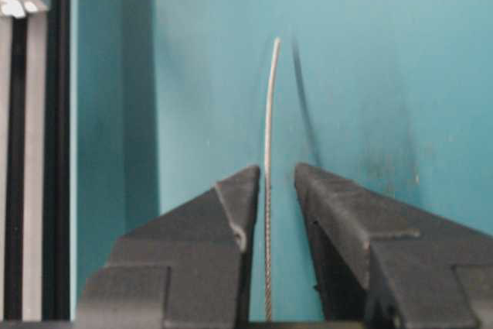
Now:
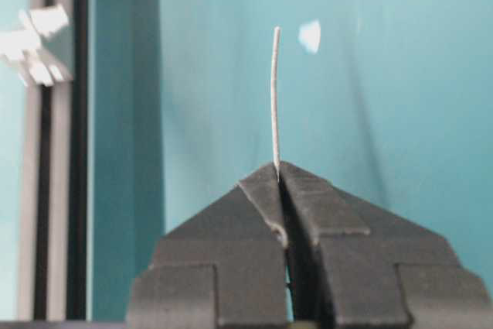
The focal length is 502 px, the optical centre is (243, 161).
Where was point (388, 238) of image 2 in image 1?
on the gripper
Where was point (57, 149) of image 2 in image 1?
[32, 94]
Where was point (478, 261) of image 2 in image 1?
out of view
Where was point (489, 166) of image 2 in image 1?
out of view
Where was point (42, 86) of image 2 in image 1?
[11, 18]
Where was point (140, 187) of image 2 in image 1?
[131, 139]
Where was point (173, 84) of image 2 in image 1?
[168, 20]
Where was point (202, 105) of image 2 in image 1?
[201, 45]
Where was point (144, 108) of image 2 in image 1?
[135, 48]
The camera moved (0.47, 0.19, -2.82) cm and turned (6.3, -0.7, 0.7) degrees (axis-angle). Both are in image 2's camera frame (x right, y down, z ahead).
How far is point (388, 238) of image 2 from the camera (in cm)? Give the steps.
Match in image 1: it moves with the camera, so can't triangulate
Estimated depth ≈ 8.7 cm
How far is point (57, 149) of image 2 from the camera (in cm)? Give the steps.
Match in image 1: (32, 94)
Lens distortion: small
With the camera's turn undone = (32, 94) rotated by (-6.3, 0.7, -0.7) degrees = (40, 152)
Parallax in x = 40 − 57 = -17 px
Pixels from centre = 40 − 243 = -203 px
Depth = (focal length × move right − pixels from centre × move ahead) ÷ parallax = (502 × 0.47 − (-203) × (-2.82)) ÷ (-17) = (235.94 − 572.46) ÷ (-17) = -336.52 ÷ (-17) = 19.8 cm
